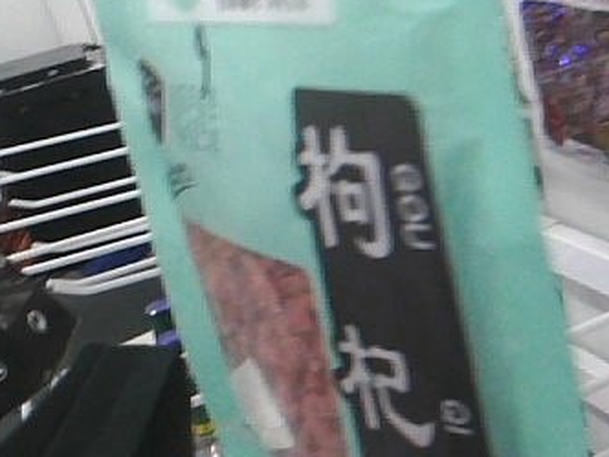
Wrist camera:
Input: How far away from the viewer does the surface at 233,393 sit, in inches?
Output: 8.7 inches.
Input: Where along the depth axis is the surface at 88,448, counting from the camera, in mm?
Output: 101 millimetres.
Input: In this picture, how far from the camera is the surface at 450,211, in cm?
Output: 12.9 centimetres.
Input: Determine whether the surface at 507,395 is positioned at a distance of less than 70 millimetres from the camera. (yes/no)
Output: No.
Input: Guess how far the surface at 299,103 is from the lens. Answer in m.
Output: 0.147 metres.
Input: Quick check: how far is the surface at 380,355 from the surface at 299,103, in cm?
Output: 4.4 centimetres.
